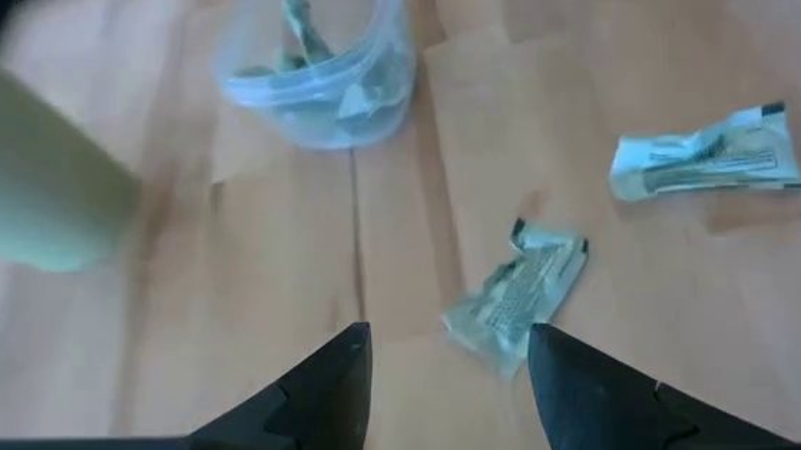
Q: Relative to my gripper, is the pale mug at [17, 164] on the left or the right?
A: left
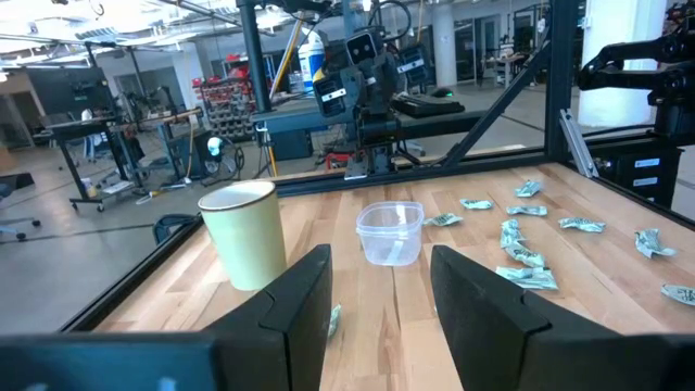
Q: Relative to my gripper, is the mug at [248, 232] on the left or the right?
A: left
